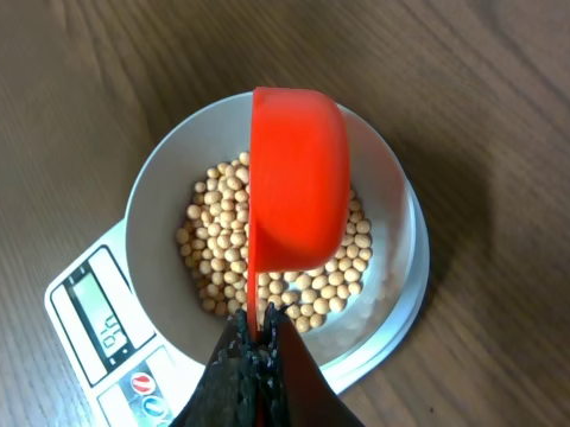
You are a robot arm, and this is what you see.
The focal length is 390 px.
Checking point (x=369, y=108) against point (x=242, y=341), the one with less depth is point (x=242, y=341).
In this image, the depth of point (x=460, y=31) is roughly 10 inches.
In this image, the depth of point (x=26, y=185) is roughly 11 inches.
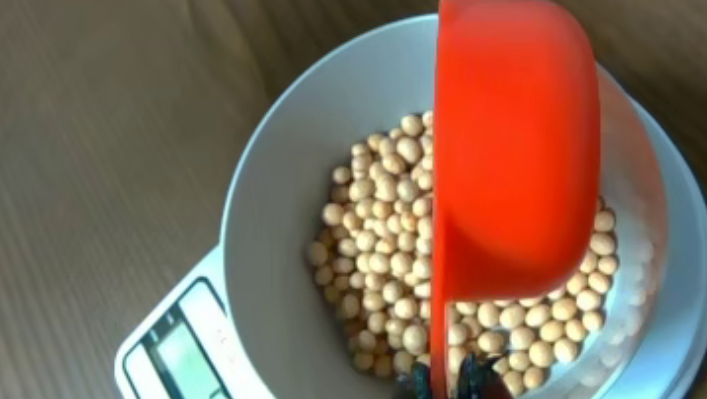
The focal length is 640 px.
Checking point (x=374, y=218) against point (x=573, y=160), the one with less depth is point (x=573, y=160).
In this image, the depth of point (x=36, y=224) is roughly 13 inches.
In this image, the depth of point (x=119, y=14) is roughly 14 inches.
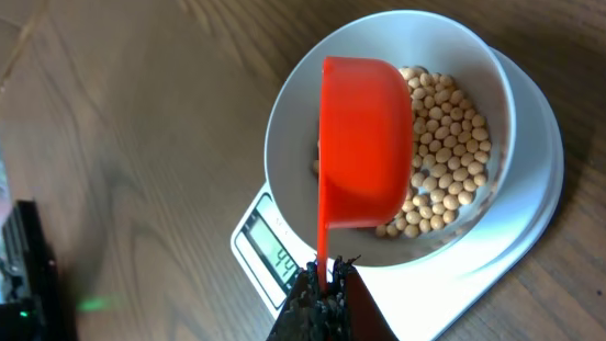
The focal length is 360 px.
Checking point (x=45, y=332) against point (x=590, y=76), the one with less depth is point (x=590, y=76).
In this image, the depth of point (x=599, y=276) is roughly 7 inches.
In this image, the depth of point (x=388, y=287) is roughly 8 inches.
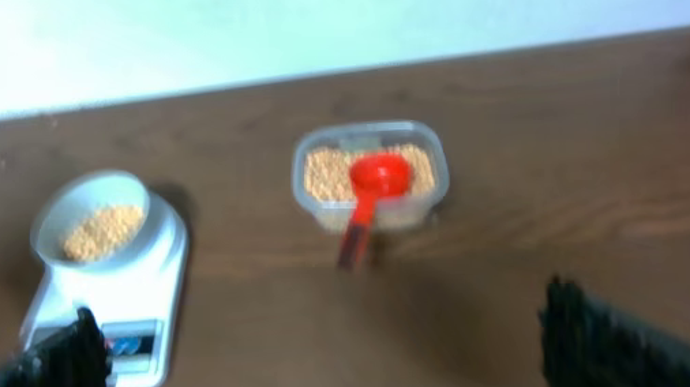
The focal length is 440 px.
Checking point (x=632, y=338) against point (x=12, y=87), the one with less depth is point (x=632, y=338).
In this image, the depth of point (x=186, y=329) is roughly 17 inches.
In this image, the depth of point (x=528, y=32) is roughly 27 inches.
